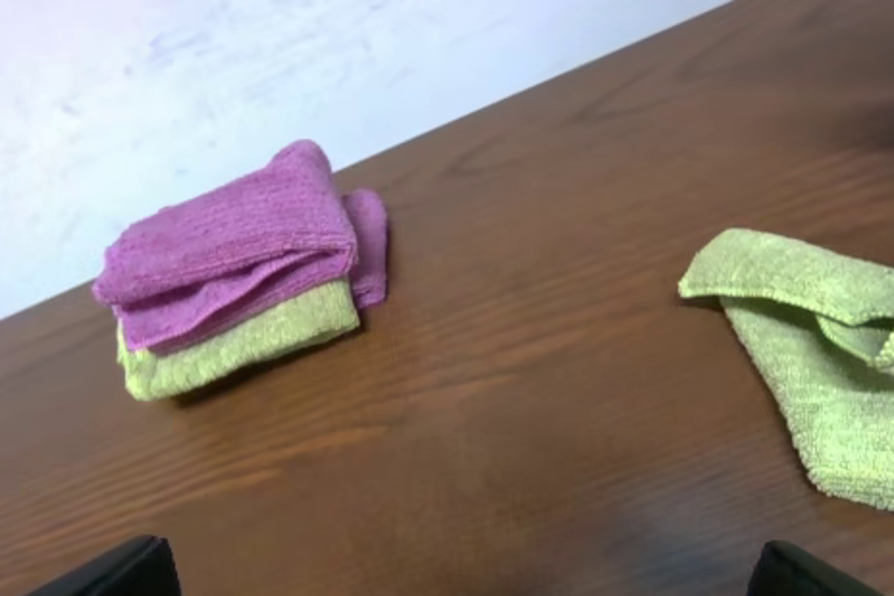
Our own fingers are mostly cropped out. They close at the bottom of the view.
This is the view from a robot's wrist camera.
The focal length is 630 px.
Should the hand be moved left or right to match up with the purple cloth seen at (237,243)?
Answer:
Left
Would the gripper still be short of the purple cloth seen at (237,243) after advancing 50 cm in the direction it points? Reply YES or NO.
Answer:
NO
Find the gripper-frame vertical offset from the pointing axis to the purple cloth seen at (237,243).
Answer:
3.1 cm down
